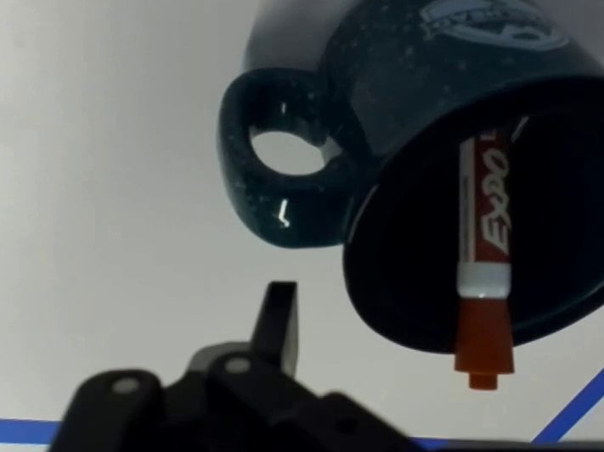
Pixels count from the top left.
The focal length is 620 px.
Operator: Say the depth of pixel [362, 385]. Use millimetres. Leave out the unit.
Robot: 378
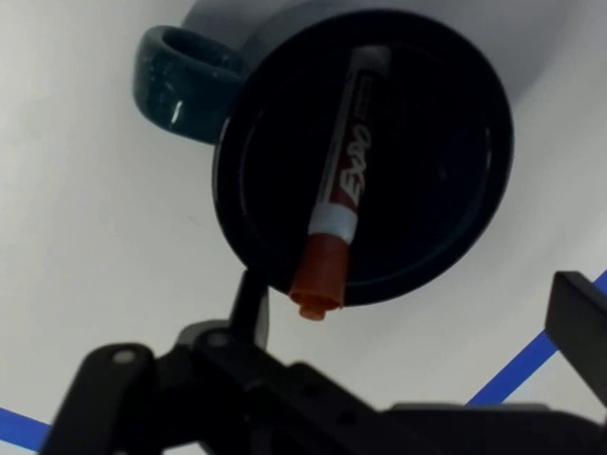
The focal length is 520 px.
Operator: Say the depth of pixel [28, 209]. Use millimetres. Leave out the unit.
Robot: 250
